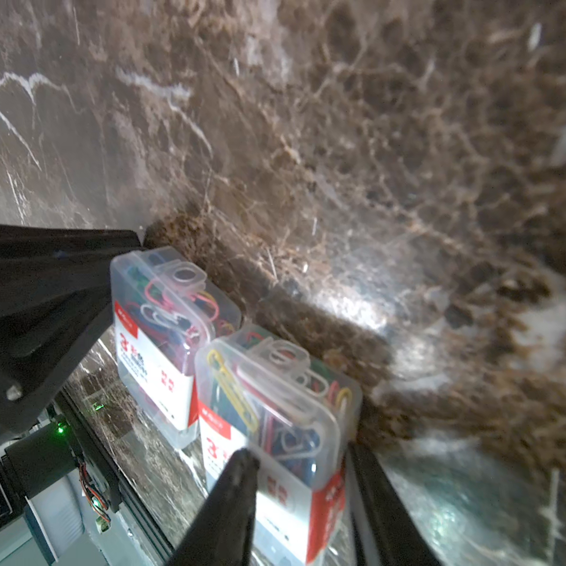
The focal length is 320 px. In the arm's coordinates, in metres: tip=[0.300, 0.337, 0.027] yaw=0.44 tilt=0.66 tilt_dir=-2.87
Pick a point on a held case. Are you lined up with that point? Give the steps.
Held case: pixel (276, 407)
Going straight down, the gripper lands at: (303, 461)
Error right in the picture ≈ -0.005 m
Error up in the picture ≈ 0.020 m
Picture right, in the arm's axes = (cos(yaw), sin(yaw)) = (cos(0.44), sin(0.44)) = (0.905, 0.426)
Picture up, in the arm's axes = (-sin(yaw), cos(yaw)) = (-0.426, 0.905)
Move = error right · picture right + error up · picture up = -0.005 · (0.905, 0.426) + 0.020 · (-0.426, 0.905) = (-0.013, 0.016) m
Target = tip + move = (0.300, 0.337) + (-0.013, 0.016) = (0.287, 0.353) m
Distance to move = √((-0.013)² + 0.016²) = 0.021 m
Lined up (within 0.02 m)? 0.021 ≥ 0.02, so no
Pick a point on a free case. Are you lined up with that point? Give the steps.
Free case: pixel (163, 318)
Going straight down, the gripper lands at: (303, 461)
Error right in the picture ≈ -0.057 m
Error up in the picture ≈ 0.030 m
Picture right, in the arm's axes = (cos(yaw), sin(yaw)) = (cos(0.44), sin(0.44)) = (0.905, 0.426)
Picture up, in the arm's axes = (-sin(yaw), cos(yaw)) = (-0.426, 0.905)
Move = error right · picture right + error up · picture up = -0.057 · (0.905, 0.426) + 0.030 · (-0.426, 0.905) = (-0.064, 0.003) m
Target = tip + move = (0.300, 0.337) + (-0.064, 0.003) = (0.236, 0.340) m
Distance to move = √((-0.064)² + 0.003²) = 0.064 m
Lined up (within 0.02 m)? 0.064 ≥ 0.02, so no
